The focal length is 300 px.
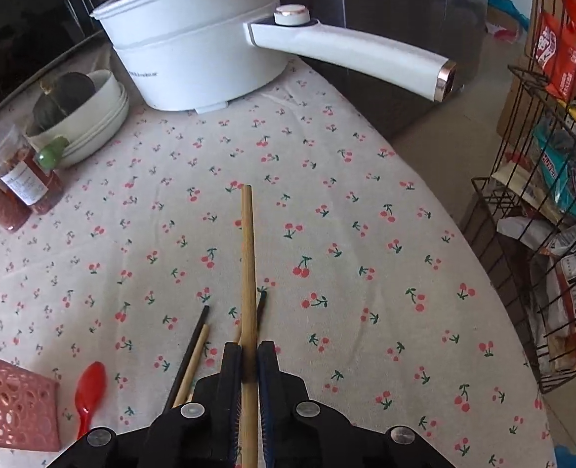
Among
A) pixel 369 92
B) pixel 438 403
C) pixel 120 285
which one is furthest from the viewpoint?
pixel 369 92

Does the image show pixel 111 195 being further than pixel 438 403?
Yes

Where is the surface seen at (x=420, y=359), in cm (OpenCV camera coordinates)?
(8.9, 7.8, 17.4)

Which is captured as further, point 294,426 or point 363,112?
point 363,112

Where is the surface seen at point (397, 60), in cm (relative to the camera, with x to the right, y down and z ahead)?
(9.2, -14.3, 20.8)

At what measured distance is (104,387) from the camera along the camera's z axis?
180 millimetres

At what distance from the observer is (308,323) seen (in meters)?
0.199

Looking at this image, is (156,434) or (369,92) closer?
(156,434)

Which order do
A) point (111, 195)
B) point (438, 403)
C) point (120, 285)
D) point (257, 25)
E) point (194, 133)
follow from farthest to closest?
point (194, 133), point (111, 195), point (257, 25), point (120, 285), point (438, 403)

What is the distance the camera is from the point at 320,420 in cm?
6.5

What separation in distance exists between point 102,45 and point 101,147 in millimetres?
286

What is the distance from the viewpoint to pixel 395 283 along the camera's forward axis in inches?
8.17

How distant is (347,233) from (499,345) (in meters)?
0.146

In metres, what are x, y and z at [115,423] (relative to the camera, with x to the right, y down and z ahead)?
(-0.123, 0.136, 0.163)

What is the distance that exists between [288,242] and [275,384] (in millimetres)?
161

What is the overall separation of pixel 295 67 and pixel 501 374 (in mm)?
432

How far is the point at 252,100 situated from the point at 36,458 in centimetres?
45.4

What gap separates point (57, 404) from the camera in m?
0.170

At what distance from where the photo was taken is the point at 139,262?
0.796ft

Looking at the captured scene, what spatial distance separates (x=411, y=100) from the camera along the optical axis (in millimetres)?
671

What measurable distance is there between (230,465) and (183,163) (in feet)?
0.984

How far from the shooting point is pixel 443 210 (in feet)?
0.789

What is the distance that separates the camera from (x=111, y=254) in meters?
0.251
